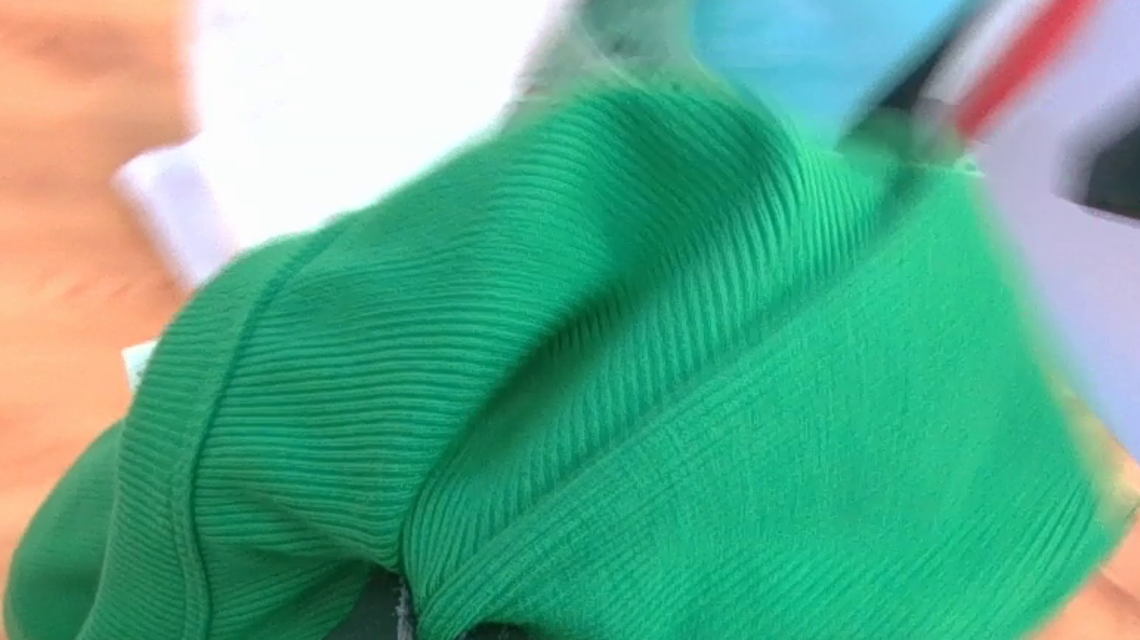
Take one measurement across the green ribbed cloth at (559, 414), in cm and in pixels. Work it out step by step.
Real size ~ 12.4 cm
Edge pixels: (137, 395), (1072, 438)
Size in pixels = sqrt((1072 - 137)**2 + (438 - 395)**2) = 936 px
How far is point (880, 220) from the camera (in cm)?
11.8
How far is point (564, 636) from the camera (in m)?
0.11
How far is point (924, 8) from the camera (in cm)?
52.7
